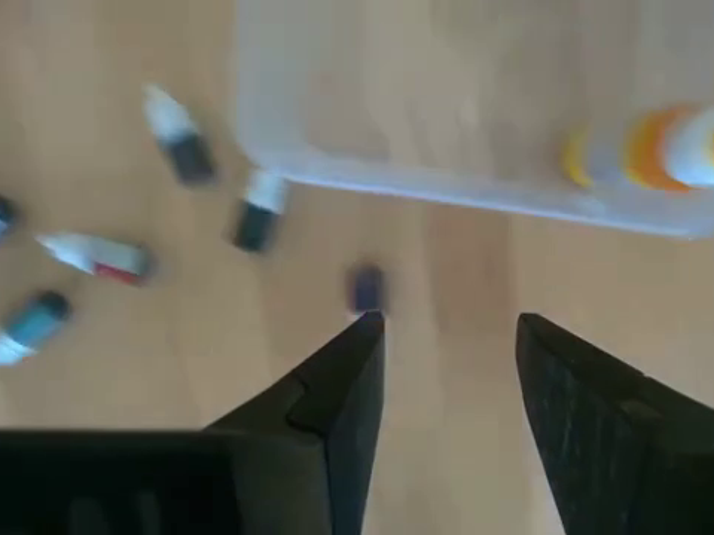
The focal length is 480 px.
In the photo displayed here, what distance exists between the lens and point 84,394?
10.83 inches

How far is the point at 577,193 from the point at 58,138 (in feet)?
0.881

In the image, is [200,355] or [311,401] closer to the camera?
[311,401]

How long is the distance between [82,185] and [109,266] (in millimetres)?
46

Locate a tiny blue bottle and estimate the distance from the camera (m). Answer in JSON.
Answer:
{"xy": [365, 287], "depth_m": 0.254}

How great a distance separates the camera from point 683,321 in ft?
0.881

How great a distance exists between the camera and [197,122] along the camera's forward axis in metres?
0.249

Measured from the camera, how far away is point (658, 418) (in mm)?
61

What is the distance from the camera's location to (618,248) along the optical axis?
0.855 feet

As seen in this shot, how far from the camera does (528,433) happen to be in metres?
0.281

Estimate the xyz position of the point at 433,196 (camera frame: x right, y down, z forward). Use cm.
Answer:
(4.1, -3.8, 25.6)

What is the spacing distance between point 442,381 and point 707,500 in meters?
0.230

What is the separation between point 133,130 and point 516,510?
305mm

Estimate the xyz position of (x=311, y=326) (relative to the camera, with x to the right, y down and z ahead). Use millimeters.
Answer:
(-24, 32, 268)

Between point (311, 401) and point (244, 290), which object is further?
point (244, 290)

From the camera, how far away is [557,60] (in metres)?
0.243

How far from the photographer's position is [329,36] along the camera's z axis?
0.792ft

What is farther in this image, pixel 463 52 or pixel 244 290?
pixel 244 290
